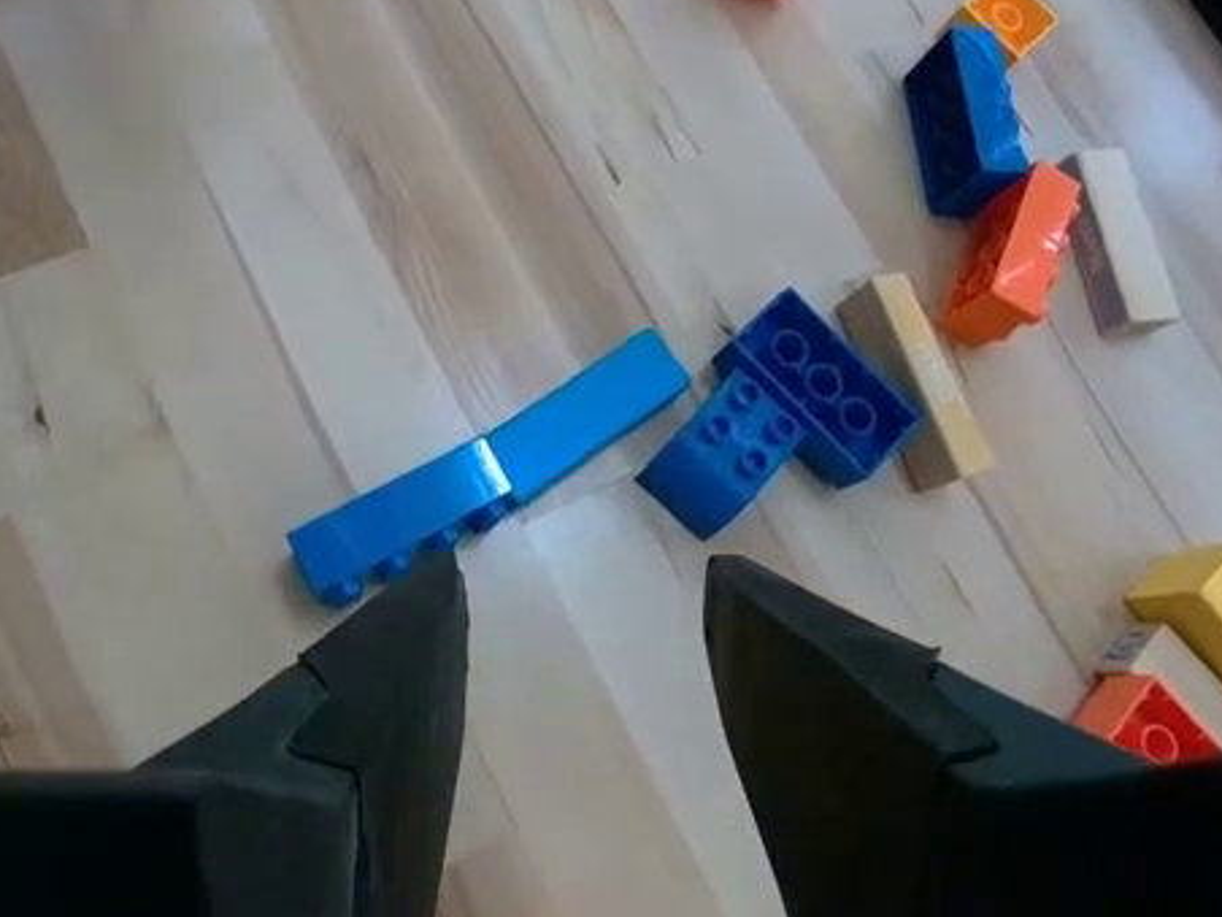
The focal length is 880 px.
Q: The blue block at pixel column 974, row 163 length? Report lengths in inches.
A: 2.7 inches.
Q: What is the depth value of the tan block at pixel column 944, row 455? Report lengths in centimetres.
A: 29.8 centimetres.
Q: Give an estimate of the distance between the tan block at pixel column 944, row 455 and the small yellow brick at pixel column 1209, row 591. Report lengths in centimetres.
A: 9.7 centimetres.
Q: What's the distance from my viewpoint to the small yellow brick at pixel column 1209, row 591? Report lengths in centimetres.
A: 29.0 centimetres.
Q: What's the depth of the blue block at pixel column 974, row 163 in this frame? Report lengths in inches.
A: 12.8 inches.
